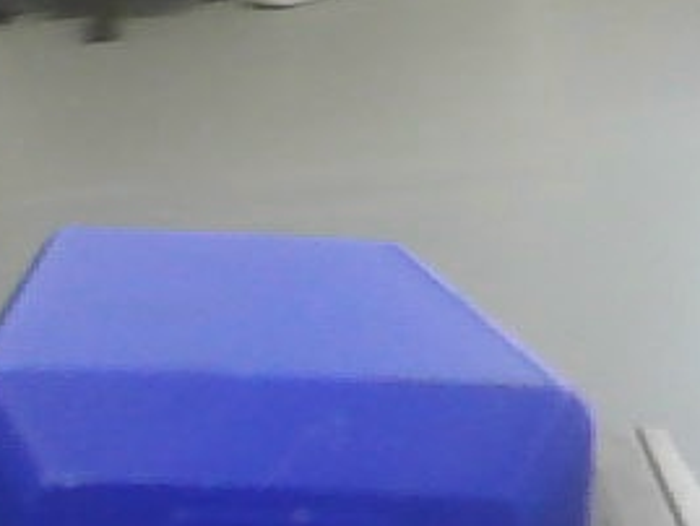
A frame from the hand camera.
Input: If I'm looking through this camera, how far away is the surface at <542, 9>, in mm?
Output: 2957mm.
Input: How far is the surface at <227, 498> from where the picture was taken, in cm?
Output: 7.9cm.
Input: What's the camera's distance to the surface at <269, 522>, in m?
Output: 0.080m.
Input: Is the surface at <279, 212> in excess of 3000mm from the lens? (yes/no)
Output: No.
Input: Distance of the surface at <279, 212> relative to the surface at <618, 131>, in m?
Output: 0.650m.
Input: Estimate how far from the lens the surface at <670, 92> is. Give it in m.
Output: 2.519m.
